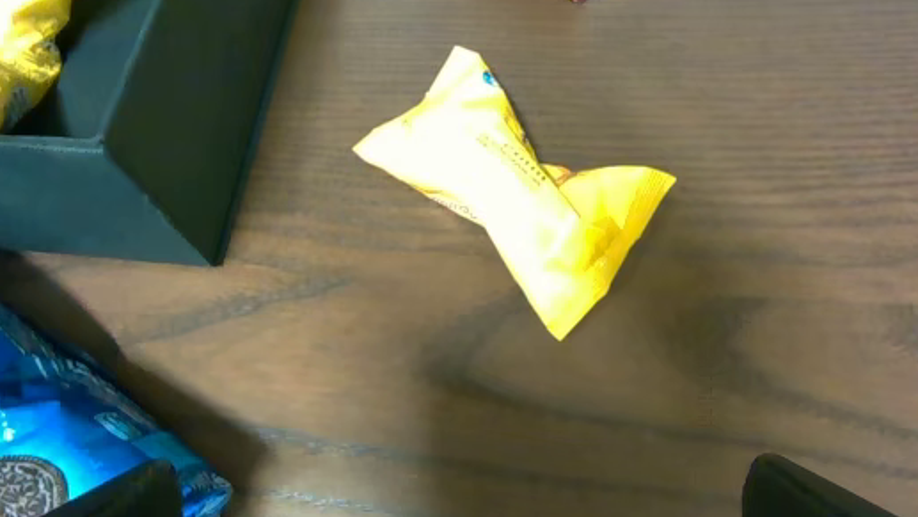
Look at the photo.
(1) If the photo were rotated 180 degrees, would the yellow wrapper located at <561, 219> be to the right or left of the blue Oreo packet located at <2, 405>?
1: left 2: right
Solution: 1
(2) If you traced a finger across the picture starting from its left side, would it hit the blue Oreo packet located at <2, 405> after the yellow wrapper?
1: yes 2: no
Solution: 2
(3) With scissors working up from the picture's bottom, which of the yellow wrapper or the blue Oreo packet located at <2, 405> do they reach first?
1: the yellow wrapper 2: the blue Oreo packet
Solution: 2
